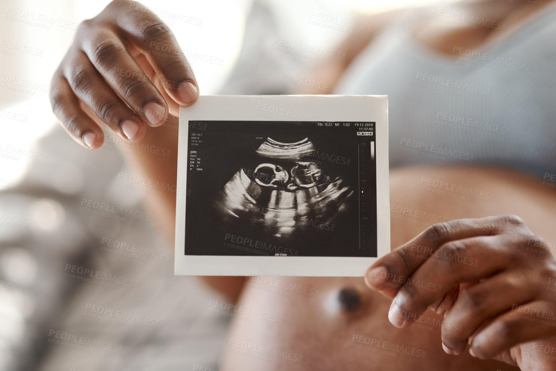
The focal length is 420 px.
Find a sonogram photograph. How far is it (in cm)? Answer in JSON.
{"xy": [280, 189], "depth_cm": 21.7}
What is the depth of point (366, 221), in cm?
21.4
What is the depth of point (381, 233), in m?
0.213
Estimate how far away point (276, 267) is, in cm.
21.2
